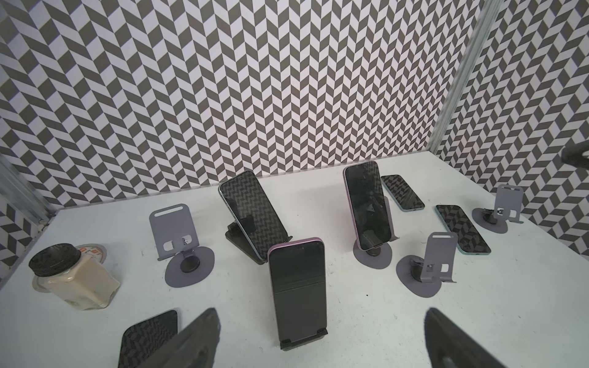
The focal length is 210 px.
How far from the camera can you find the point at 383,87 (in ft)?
2.027

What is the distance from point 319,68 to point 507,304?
0.625m

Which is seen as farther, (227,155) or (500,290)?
(227,155)

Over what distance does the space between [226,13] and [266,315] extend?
1.780 feet

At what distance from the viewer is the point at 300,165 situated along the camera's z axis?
684mm

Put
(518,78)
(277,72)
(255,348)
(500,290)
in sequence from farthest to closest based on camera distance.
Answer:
(518,78)
(277,72)
(500,290)
(255,348)

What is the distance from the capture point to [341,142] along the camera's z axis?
2.255ft

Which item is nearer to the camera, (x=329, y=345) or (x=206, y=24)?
(x=329, y=345)

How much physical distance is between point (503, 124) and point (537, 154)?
0.383ft

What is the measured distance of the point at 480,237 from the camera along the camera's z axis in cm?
49.4

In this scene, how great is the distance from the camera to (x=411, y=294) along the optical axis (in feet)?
1.272

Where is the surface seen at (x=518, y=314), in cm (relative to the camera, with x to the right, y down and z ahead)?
(36.8, 19.3, 37.3)

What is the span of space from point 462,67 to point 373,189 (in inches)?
23.11

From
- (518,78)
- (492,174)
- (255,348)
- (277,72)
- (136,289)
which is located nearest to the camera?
(255,348)

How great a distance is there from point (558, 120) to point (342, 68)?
0.554 meters

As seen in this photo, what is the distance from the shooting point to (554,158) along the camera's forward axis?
0.536m

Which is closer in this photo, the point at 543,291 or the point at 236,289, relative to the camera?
the point at 236,289

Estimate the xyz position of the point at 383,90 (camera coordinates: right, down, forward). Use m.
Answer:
(0.203, -0.312, 0.622)

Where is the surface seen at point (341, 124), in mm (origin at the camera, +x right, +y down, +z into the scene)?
(82, -222, 648)

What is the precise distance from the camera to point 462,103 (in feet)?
2.334

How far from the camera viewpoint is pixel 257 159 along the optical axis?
24.55 inches

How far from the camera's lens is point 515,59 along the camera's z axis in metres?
0.564

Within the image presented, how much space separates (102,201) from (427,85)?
0.984 meters
